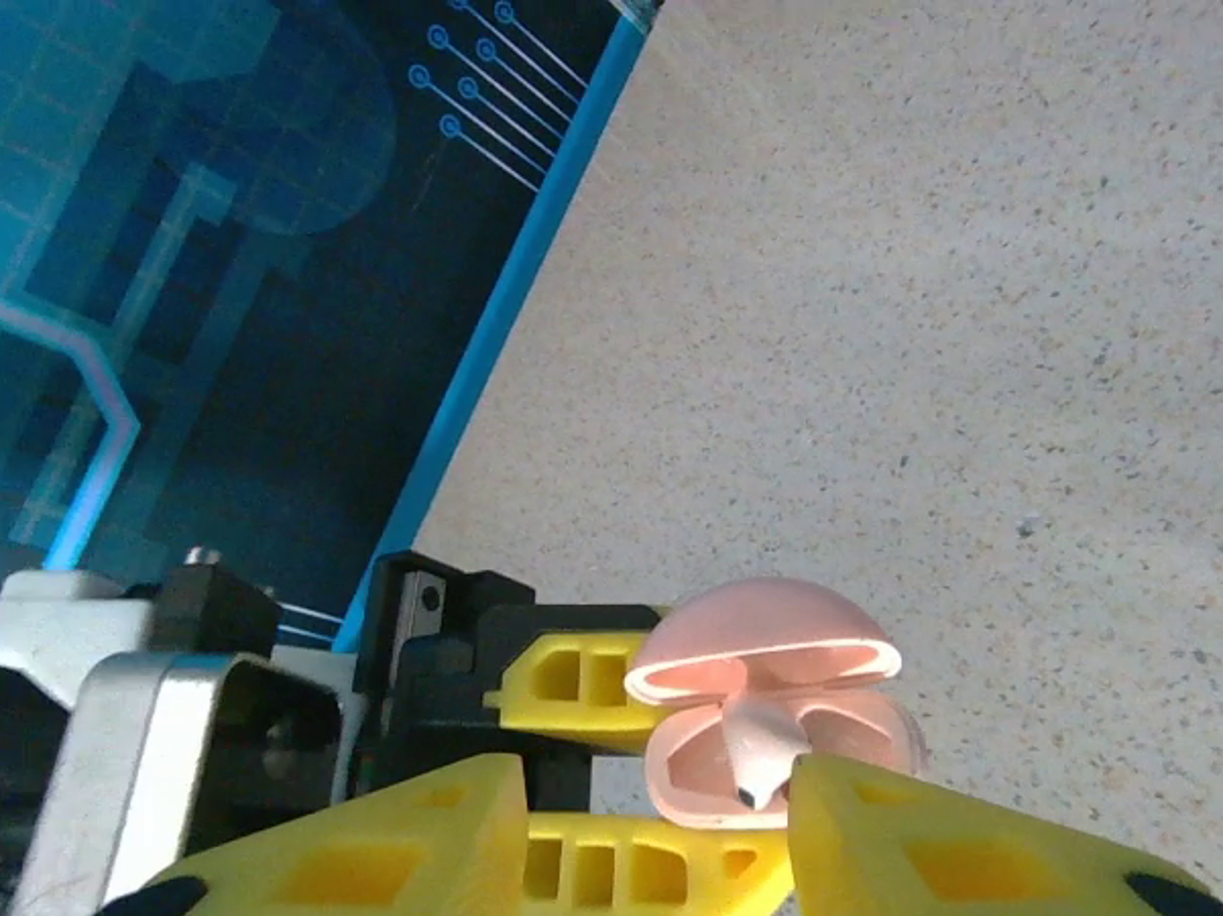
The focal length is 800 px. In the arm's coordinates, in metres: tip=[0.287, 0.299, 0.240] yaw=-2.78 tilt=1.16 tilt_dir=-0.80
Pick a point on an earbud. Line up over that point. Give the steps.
Earbud: pixel (758, 756)
Going straight down, the gripper lands at: (1162, 896)
Offset right in the picture: about -0.011 m
Offset up in the picture: about 0.013 m
Picture right, in the arm's axes = (cos(yaw), sin(yaw)) = (cos(-2.78), sin(-2.78)) = (-0.935, -0.354)
Picture up, in the arm's axes = (-sin(yaw), cos(yaw)) = (0.354, -0.935)
Move = offset right * picture right + offset up * picture up = -0.011 * (-0.935, -0.354) + 0.013 * (0.354, -0.935) = (0.015, -0.008) m
New position = tip + move = (0.287, 0.299) + (0.015, -0.008) = (0.302, 0.291) m
Distance to move = sqrt(0.015^2 + (-0.008)^2) = 0.017 m
Already lined up (within 0.02 m)? 0.017 < 0.02, so yes
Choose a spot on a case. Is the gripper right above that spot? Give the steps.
Case: pixel (774, 713)
Going straight down, the gripper lands at: (1162, 896)
Offset right in the picture: about -0.010 m
Offset up in the picture: about 0.020 m
Picture right, in the arm's axes = (cos(yaw), sin(yaw)) = (cos(-2.78), sin(-2.78)) = (-0.935, -0.354)
Picture up, in the arm's axes = (-sin(yaw), cos(yaw)) = (0.354, -0.935)
Move = offset right * picture right + offset up * picture up = -0.010 * (-0.935, -0.354) + 0.020 * (0.354, -0.935) = (0.016, -0.015) m
New position = tip + move = (0.287, 0.299) + (0.016, -0.015) = (0.303, 0.284) m
Distance to move = sqrt(0.016^2 + (-0.015)^2) = 0.022 m
Lined up (within 0.02 m)? 0.022 >= 0.02, so no
